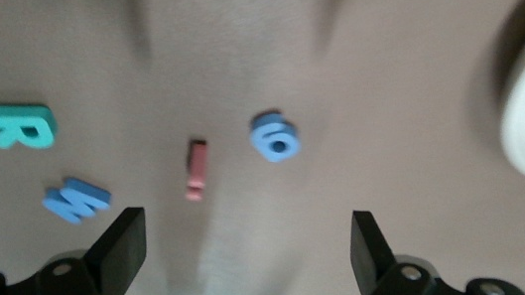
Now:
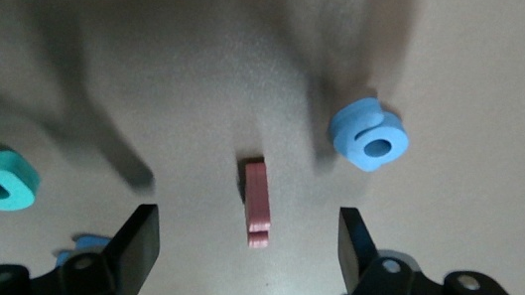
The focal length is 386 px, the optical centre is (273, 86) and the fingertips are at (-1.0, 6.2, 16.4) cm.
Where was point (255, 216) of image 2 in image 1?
[194, 177]
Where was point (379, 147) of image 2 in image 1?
[280, 146]
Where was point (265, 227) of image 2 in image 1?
[200, 186]
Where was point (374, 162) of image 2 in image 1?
[276, 156]
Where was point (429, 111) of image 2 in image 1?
[320, 127]
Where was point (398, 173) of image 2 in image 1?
[295, 168]
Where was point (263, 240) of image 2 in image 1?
[196, 194]
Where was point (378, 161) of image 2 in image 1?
[279, 156]
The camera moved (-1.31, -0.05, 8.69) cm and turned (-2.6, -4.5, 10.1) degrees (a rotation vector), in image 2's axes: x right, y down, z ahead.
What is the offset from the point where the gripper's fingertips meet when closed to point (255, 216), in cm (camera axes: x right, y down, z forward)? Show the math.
Match in image 1: (194, 177)
Lens distortion: small
Without the rotation = (194, 177) rotated by (2.6, 4.5, -10.1) degrees = (241, 167)
Disparity in y = 167 - 216 = -49 px
Pixels from centre = 167 - 86 = 81 px
Depth = (focal length × move down - pixels from centre × move ahead) / disparity = (386 × (-0.05) - 81 × 8.69) / (-49) = (-19.3 - 703.89) / (-49) = -723.19 / (-49) = 14.8 cm
Right of the camera = (x - centre x) × depth / focal length = (255 - 273) × 14.8 / 386 = -0.7 cm
Down from the camera = (y - centre y) × depth / focal length = (216 - 86) × 14.8 / 386 = 5.0 cm
From the fingertips = (right, down, depth) - fingertips = (-0.7, 5.0, 14.8) - (-1.0, 6.2, 16.4) = (0.3, -1.2, -1.6) cm
Would the fingertips close on that exact spot? maybe
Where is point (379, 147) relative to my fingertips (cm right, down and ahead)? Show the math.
Match in image 1: (280, 146)
Lens distortion: small
Without the rotation = (280, 146) rotated by (2.6, 4.5, -10.1) degrees = (319, 124)
Disparity in x = 319 - 379 = -60 px
Pixels from centre = 319 - 273 = 46 px
Depth = (focal length × move right - pixels from centre × move ahead) / disparity = (386 × (-1.31) - 46 × 8.69) / (-60) = (-505.66 - 399.74) / (-60) = -905.4 / (-60) = 15.1 cm
Right of the camera = (x - centre x) × depth / focal length = (379 - 273) × 15.1 / 386 = 4.1 cm
Down from the camera = (y - centre y) × depth / focal length = (147 - 86) × 15.1 / 386 = 2.4 cm
From the fingertips = (right, down, depth) - fingertips = (4.1, 2.4, 15.1) - (-1.0, 6.2, 16.4) = (5.1, -3.8, -1.3) cm
Would the fingertips close on that exact spot? no
